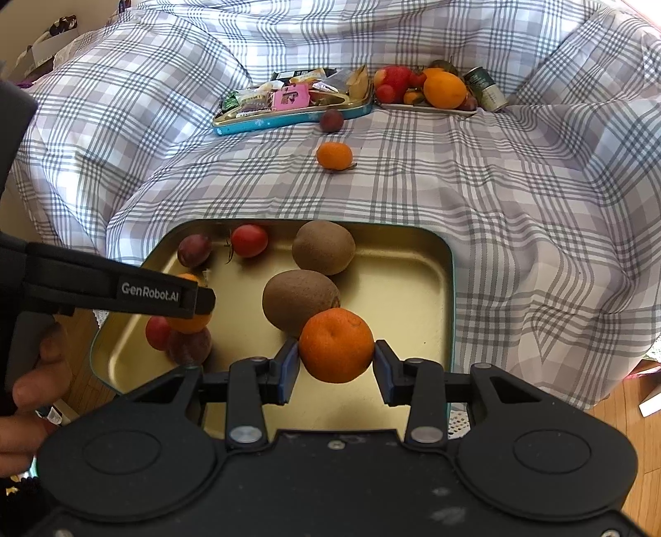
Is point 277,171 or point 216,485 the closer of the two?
point 216,485

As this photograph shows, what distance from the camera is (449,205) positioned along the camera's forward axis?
0.302 metres

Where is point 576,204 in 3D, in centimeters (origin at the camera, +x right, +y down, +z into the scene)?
(28.7, -8.0, 28.4)

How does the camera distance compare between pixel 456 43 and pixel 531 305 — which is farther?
pixel 456 43

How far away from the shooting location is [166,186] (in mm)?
417

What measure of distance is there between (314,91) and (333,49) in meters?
0.173

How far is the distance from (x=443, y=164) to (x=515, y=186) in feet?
0.315

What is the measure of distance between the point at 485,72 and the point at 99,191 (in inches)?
29.52

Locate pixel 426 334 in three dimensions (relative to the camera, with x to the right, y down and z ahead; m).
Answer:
(0.071, 0.051, 0.238)

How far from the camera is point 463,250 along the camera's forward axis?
10.59 inches

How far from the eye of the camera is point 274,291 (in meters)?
0.233

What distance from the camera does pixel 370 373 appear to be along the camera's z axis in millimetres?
224

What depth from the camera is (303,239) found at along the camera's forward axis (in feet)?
0.889

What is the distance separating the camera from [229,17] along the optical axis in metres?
0.467

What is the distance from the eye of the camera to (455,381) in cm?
8.7

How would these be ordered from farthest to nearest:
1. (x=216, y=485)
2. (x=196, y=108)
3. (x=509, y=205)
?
(x=196, y=108) → (x=509, y=205) → (x=216, y=485)

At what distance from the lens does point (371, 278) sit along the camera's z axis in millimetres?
280

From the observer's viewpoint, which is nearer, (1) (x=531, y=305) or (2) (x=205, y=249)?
(1) (x=531, y=305)

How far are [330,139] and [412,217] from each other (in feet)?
0.719

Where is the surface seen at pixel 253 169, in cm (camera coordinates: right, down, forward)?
(-12.0, -14.3, 40.9)

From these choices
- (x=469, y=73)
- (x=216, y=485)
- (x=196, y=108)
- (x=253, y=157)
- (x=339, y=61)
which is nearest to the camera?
(x=216, y=485)

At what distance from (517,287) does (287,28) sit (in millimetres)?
617
